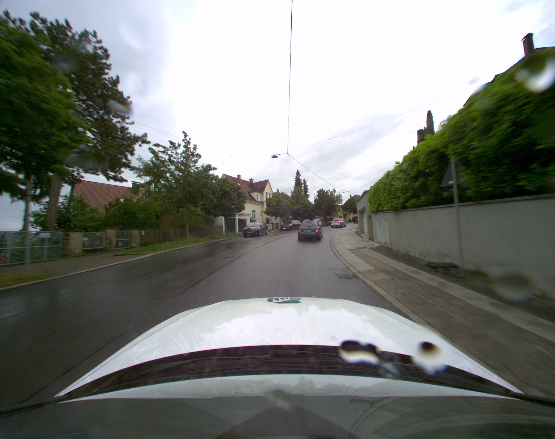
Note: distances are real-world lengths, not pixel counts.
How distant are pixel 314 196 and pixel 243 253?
45422 mm

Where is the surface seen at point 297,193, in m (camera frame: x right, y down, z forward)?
(3.16, -4.81, 40.22)

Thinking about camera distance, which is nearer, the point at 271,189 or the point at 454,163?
the point at 454,163

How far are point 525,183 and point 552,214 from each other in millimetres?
652

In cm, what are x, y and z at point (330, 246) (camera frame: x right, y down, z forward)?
(275, 159, 1175)

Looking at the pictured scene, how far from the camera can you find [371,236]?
45.3 ft

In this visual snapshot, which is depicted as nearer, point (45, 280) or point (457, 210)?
point (457, 210)

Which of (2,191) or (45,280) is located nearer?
(45,280)

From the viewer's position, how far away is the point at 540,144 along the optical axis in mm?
3151

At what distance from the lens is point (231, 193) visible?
19574 millimetres

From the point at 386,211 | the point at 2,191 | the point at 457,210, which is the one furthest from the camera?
the point at 2,191

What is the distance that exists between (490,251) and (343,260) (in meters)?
4.05

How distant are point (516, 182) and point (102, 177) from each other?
2007 cm

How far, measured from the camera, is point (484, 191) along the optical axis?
4365 mm

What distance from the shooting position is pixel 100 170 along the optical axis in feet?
45.4

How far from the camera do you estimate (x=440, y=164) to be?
5512 millimetres

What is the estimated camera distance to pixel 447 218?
5.59m

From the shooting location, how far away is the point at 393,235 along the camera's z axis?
908cm

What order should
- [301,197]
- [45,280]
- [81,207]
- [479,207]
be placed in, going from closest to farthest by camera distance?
1. [479,207]
2. [45,280]
3. [81,207]
4. [301,197]

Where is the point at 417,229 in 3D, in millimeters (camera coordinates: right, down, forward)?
(4635, 362, 7073)

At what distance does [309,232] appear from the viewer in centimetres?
1491

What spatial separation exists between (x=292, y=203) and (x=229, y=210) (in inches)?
786

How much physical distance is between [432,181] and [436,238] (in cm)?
165
